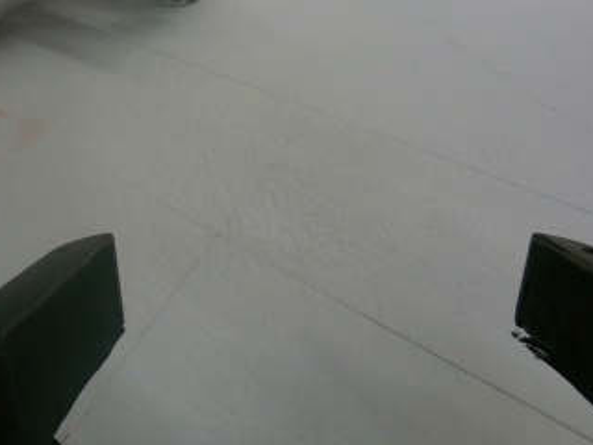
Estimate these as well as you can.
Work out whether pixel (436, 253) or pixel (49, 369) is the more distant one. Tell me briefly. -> Pixel (436, 253) sits farther back.
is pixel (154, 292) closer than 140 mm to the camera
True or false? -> false
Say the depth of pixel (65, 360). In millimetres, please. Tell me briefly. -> 67 mm or so.
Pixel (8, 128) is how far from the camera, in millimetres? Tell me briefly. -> Depth: 250 mm.
